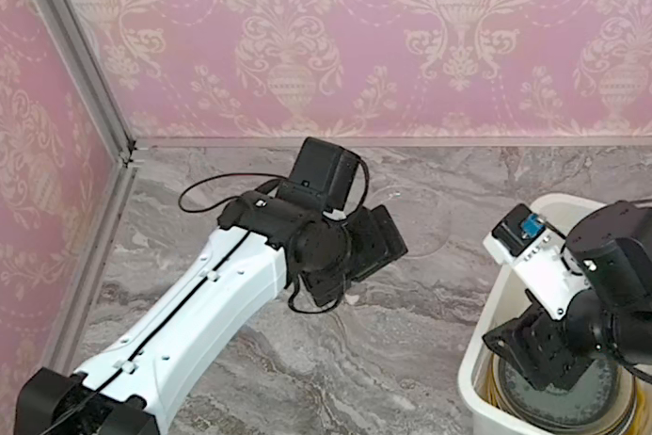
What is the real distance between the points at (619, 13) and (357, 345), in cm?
63.4
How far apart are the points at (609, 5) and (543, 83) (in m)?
0.171
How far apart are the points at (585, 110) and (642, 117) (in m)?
0.108
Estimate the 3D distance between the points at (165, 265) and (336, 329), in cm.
29.9
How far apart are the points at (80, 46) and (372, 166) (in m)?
0.496
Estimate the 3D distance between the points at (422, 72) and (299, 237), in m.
0.612
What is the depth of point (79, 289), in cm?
110.3
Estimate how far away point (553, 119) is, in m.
1.240
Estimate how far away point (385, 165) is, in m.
1.212
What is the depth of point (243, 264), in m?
0.560
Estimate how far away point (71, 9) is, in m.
1.057
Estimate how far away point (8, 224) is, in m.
0.965
